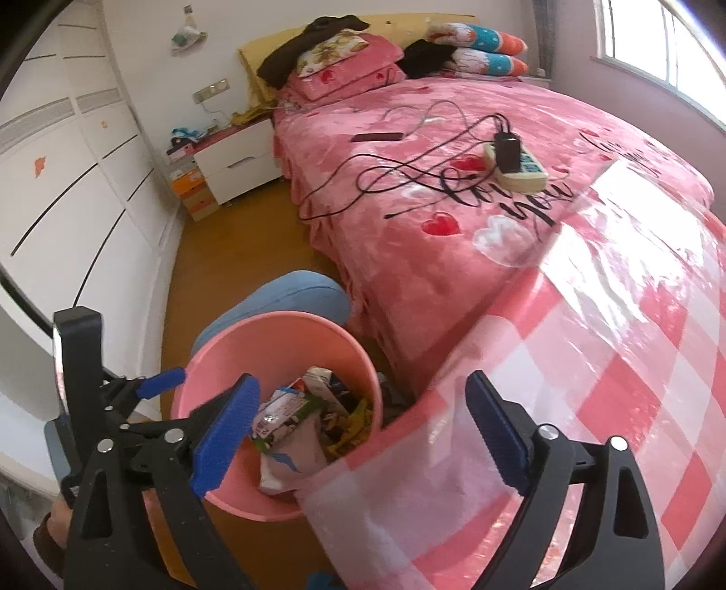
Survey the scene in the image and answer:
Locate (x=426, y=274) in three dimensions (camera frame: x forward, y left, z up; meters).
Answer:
(0.325, -0.072, 0.031)

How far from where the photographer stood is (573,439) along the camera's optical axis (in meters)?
0.103

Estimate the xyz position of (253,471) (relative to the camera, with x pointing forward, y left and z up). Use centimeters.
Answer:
(28.4, 14.2, -21.5)

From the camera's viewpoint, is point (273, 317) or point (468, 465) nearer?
point (468, 465)

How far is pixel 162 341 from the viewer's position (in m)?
1.002

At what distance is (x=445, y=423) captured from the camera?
11.4 cm

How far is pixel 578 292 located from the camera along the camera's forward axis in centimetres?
15.5

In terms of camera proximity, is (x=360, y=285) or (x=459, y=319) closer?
(x=459, y=319)

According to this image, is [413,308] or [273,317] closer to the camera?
[273,317]

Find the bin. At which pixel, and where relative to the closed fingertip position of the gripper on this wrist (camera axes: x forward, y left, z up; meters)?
(195, 390), offset (0.126, 0.188, -0.063)

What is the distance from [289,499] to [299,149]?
0.959 m

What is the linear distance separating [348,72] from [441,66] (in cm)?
75.5

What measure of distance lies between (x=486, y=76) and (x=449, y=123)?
1.232m

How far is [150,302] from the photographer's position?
101.8 cm

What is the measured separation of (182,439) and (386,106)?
3.945ft

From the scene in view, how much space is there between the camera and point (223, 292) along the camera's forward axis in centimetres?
110.6

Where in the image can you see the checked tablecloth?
[613,363]

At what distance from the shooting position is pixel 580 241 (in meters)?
0.183

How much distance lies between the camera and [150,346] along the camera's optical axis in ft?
2.990
